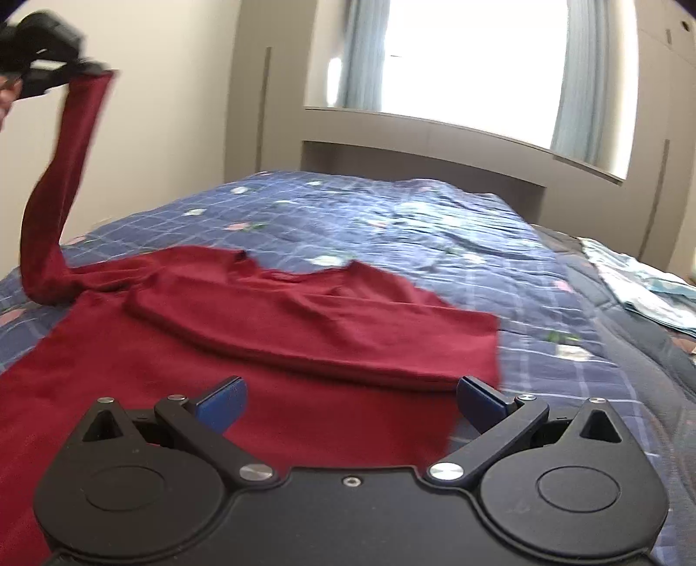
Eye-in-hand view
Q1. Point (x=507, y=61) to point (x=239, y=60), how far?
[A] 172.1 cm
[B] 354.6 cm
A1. A

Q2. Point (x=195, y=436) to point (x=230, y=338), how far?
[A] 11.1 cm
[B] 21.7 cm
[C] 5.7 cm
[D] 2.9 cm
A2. B

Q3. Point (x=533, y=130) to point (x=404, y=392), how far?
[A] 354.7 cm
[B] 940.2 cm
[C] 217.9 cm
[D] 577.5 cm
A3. C

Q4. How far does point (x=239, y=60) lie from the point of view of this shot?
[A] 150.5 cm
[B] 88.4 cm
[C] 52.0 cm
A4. A

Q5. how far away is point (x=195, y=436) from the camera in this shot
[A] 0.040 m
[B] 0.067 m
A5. B

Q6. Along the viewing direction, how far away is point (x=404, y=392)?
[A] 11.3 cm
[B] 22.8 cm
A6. B

